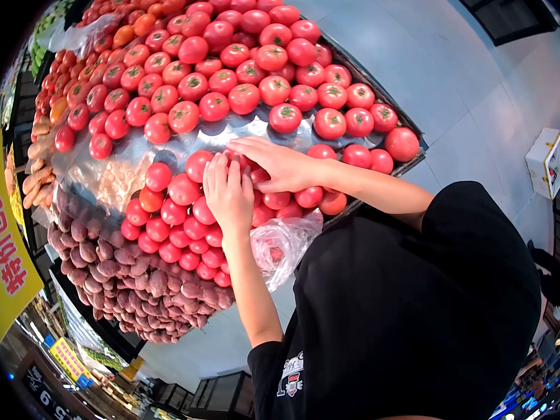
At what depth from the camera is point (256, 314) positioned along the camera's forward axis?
0.41 meters

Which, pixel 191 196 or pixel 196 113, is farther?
pixel 191 196

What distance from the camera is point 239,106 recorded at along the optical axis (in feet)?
1.32

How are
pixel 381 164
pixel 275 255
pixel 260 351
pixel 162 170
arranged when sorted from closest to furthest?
pixel 260 351, pixel 162 170, pixel 381 164, pixel 275 255

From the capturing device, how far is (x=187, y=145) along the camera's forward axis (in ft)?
1.41

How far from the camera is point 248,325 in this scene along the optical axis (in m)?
0.41

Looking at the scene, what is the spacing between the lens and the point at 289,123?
0.42m

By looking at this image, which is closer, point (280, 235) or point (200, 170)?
point (200, 170)

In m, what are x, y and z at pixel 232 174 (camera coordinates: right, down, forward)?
(-0.084, -0.062, 0.372)

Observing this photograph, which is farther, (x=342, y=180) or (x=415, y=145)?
(x=415, y=145)

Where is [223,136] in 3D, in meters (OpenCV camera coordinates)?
(-0.126, -0.159, 0.440)

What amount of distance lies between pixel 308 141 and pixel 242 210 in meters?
0.22

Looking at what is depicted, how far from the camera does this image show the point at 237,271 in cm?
41.7

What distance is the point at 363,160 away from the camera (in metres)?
0.46

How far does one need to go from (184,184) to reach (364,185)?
36.4cm

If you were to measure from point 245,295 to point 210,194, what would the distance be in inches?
8.52

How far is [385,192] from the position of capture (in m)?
0.36

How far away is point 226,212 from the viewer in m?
0.38

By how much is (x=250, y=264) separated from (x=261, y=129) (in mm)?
287

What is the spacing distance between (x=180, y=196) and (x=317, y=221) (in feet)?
1.12

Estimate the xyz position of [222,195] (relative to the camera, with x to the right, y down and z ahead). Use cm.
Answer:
(-10.1, -2.6, 36.4)

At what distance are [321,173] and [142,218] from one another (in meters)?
0.45

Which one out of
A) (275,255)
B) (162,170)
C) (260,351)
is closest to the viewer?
(260,351)
